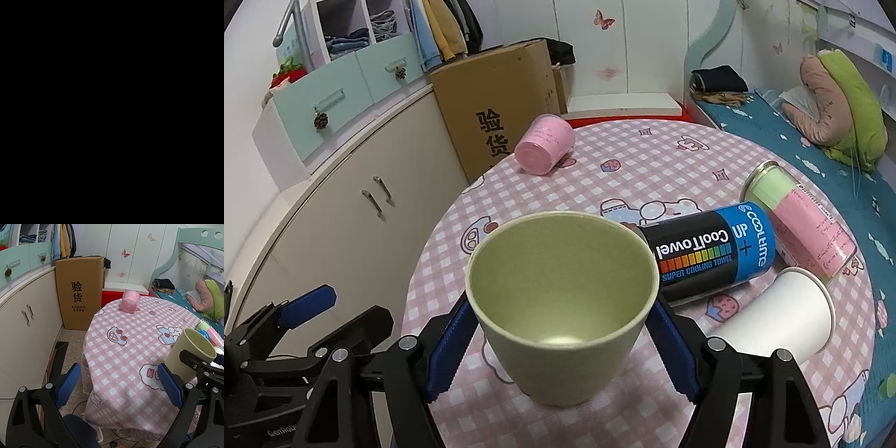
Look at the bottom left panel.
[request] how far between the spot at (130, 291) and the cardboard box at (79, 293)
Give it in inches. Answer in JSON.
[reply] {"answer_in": 29}
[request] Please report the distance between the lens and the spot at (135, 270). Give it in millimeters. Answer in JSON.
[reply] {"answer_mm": 1405}
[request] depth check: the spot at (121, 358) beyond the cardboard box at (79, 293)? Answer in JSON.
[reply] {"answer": false}
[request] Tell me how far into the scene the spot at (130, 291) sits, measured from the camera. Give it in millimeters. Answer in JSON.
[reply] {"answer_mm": 353}
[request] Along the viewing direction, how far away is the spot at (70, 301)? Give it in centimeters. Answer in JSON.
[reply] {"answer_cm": 100}
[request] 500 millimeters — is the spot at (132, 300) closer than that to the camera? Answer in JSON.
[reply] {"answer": true}
